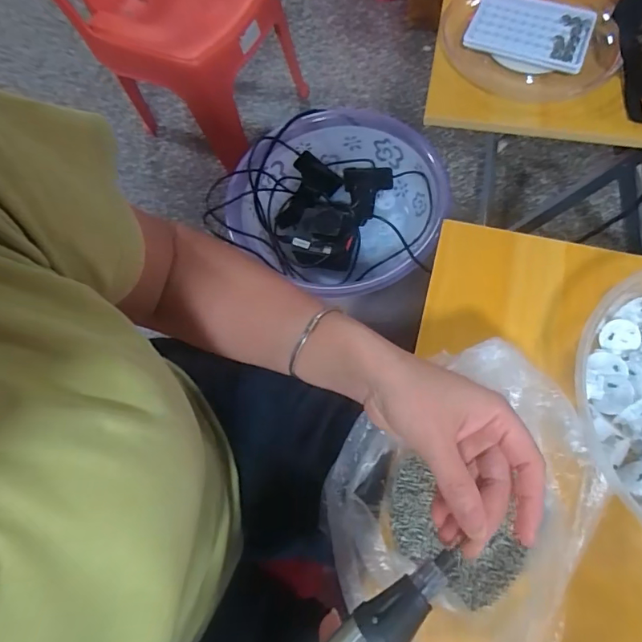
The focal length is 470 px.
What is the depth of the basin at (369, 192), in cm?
68.6
